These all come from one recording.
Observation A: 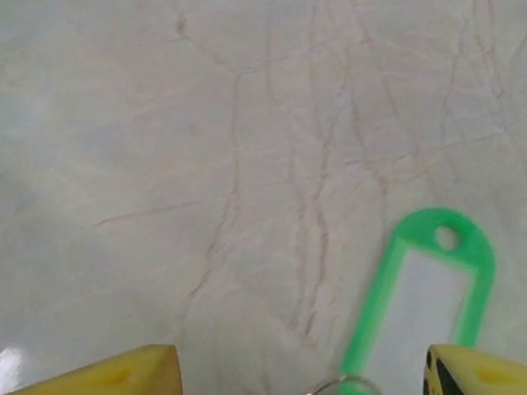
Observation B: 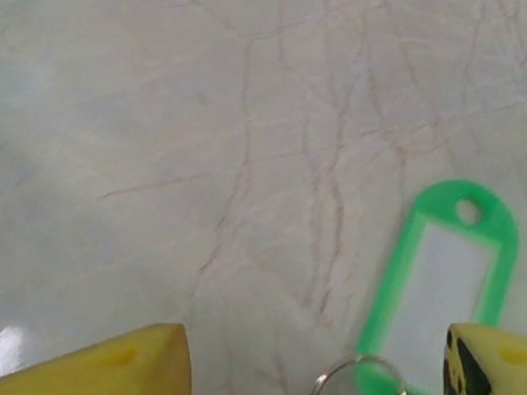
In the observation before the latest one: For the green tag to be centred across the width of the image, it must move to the left.
